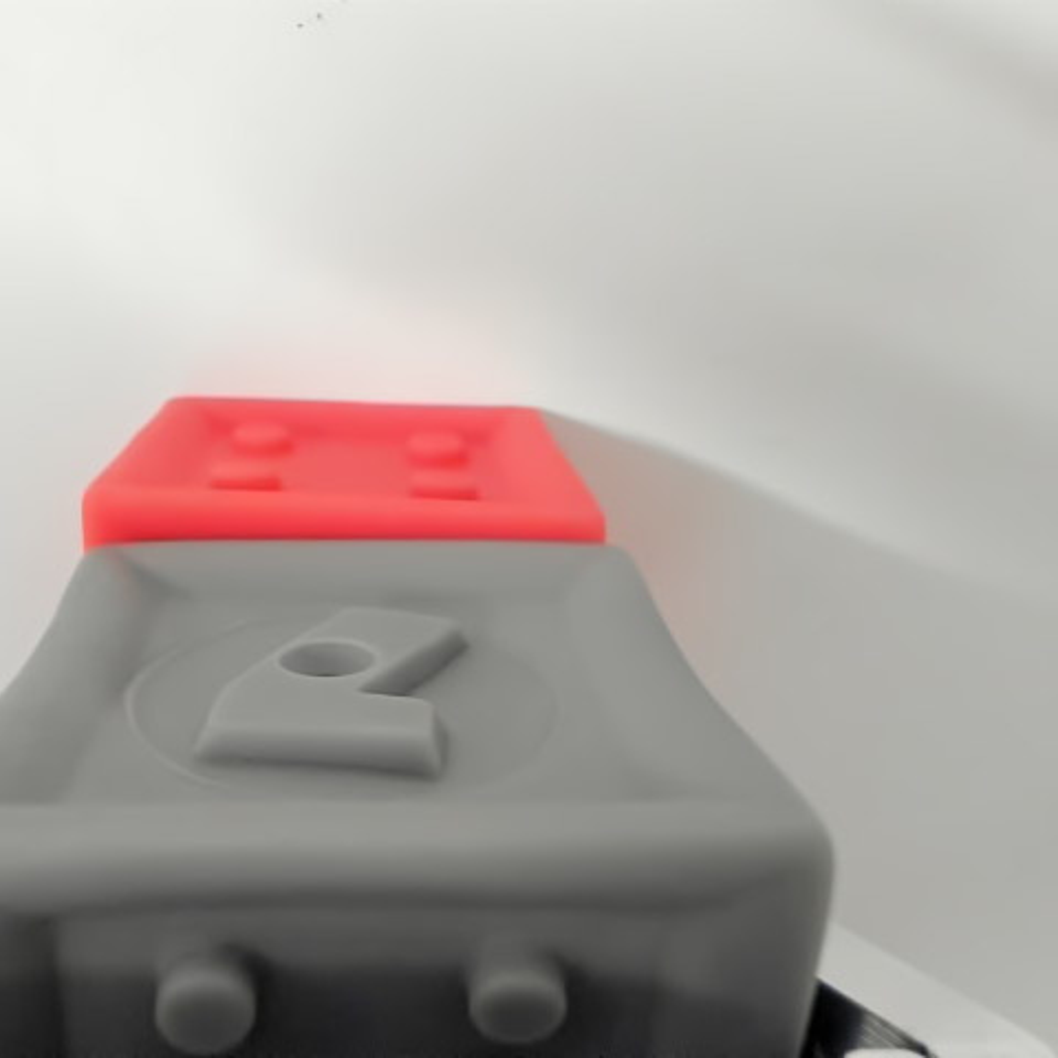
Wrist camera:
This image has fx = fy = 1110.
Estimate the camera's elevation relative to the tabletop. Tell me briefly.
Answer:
It's 161mm up.
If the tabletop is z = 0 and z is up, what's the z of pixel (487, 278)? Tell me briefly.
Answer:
Its height is 0mm.
